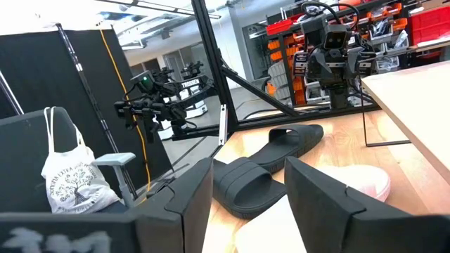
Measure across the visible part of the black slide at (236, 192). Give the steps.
True size ~ 9.9 cm
Opposite edges: (224, 207), (259, 165)
Size in pixels = sqrt((259 - 224)**2 + (207 - 165)**2) = 55 px
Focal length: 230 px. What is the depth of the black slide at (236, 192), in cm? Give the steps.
Depth = focal length * true size / size in pixels = 230 * 9.9 / 55 = 41.4 cm
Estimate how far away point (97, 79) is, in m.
2.315
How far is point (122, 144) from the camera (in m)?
2.511
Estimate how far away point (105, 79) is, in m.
2.389
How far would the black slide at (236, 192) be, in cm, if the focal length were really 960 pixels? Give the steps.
Depth = focal length * true size / size in pixels = 960 * 9.9 / 55 = 172.8 cm
